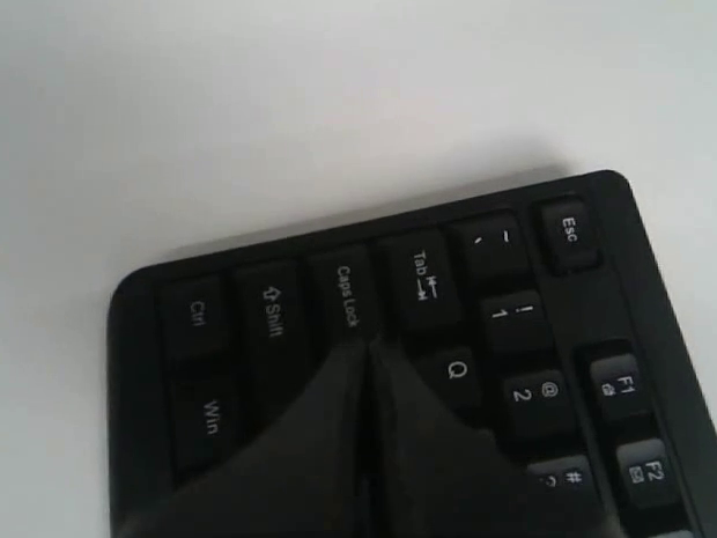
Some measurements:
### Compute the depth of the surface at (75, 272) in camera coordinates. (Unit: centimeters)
16.0 centimeters.

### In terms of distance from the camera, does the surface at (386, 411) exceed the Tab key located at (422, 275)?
No.

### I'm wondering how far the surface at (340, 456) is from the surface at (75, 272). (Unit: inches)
4.7 inches.

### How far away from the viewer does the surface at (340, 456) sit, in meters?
0.071 meters.

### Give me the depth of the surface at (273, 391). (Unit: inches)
5.4 inches.

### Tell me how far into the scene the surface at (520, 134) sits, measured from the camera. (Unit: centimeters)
16.5 centimeters.

